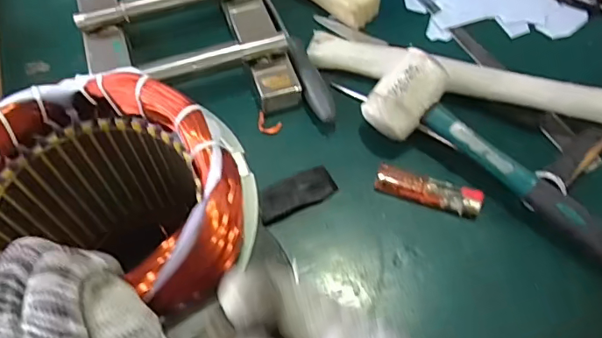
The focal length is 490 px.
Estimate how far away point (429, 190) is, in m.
0.40
